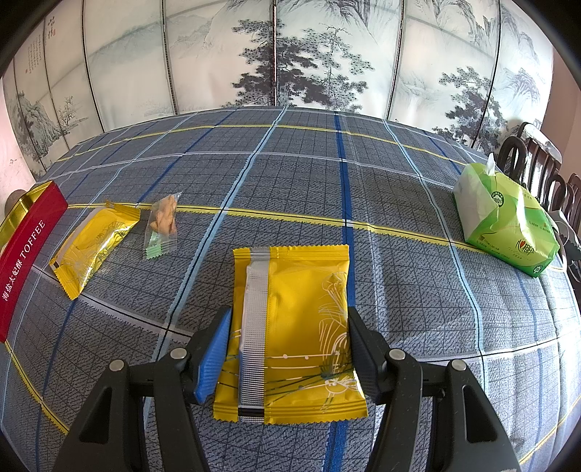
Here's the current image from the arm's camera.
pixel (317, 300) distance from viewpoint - 10.9 cm
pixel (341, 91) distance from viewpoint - 70.8 cm
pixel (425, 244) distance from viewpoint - 16.1 cm
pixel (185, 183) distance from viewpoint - 21.2 cm
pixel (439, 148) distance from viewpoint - 31.8 cm
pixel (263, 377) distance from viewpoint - 8.6 cm
